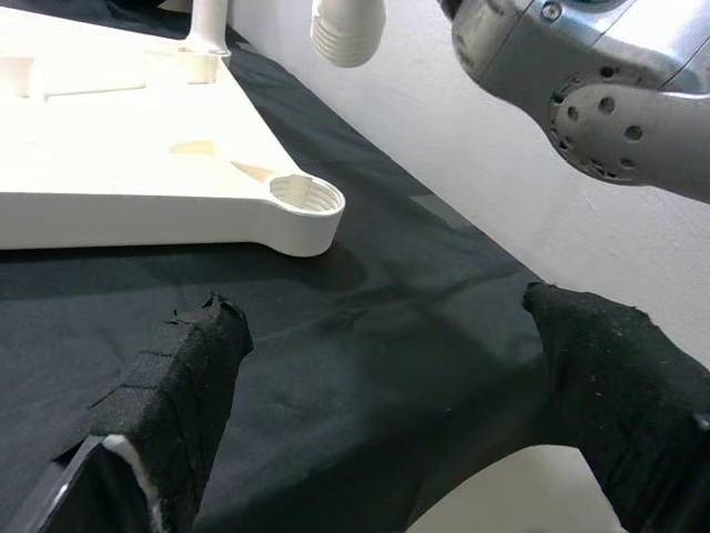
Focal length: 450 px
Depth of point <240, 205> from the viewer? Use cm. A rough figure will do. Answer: 27
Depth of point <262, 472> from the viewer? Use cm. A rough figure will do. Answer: 18
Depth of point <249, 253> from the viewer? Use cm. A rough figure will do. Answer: 29
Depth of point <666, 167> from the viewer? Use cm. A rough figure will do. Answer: 16
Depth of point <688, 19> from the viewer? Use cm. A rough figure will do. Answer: 15
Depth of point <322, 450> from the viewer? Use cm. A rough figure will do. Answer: 20
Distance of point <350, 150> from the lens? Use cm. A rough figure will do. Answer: 53
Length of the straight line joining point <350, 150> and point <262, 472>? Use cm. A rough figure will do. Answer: 42
